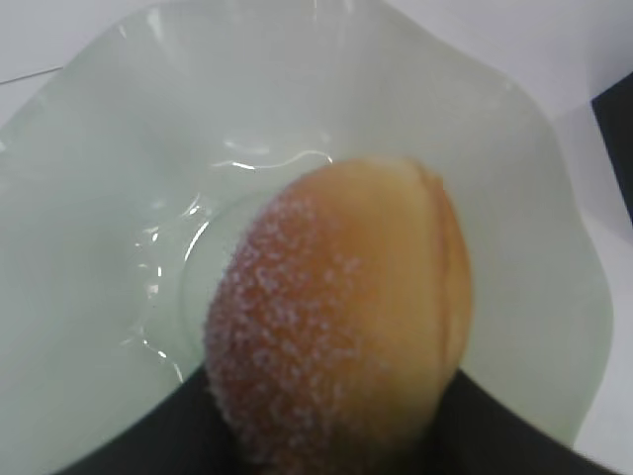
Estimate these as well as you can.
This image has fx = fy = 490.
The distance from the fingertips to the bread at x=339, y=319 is 4.7 centimetres.
